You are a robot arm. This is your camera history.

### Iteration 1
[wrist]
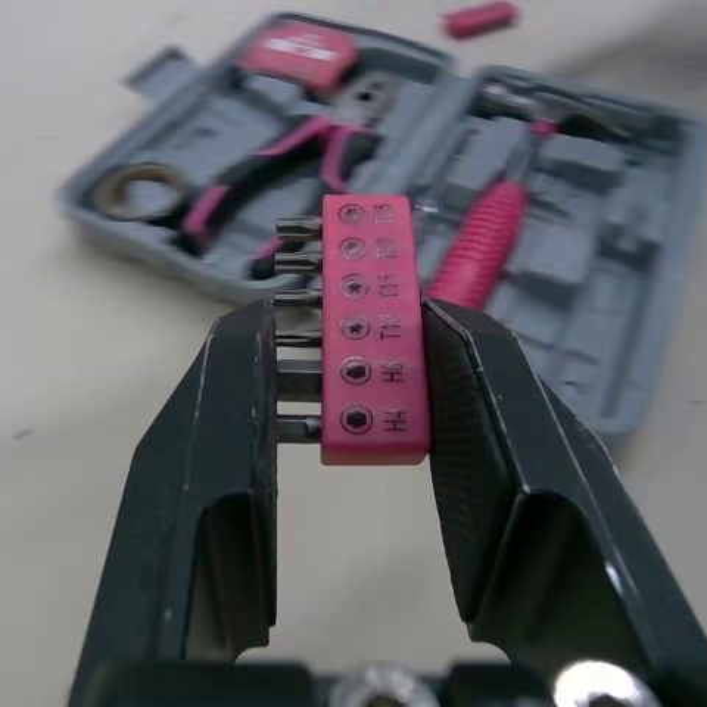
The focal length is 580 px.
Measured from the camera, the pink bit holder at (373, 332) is 3.6 inches away.

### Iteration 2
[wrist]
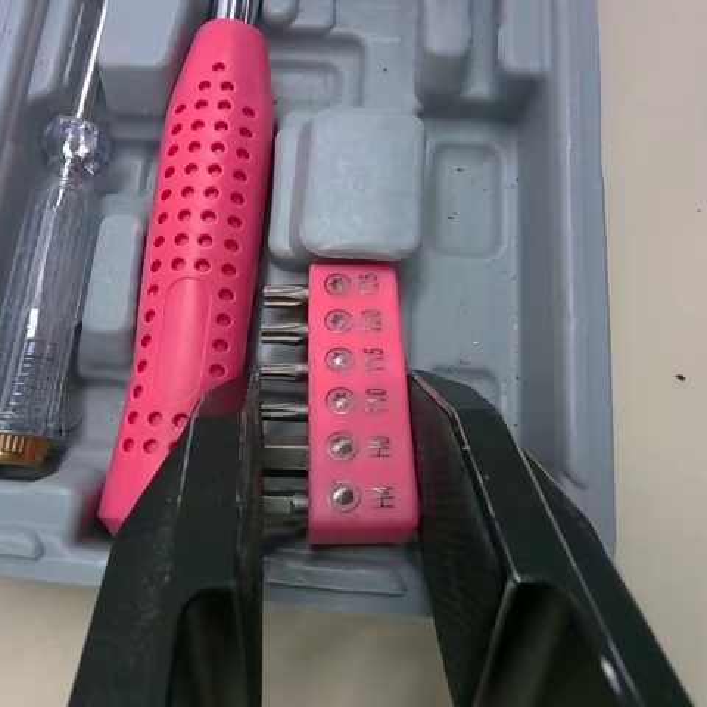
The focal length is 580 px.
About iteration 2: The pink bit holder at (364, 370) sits 3.8 inches from the camera.
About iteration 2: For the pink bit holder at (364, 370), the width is 0.6 inches.
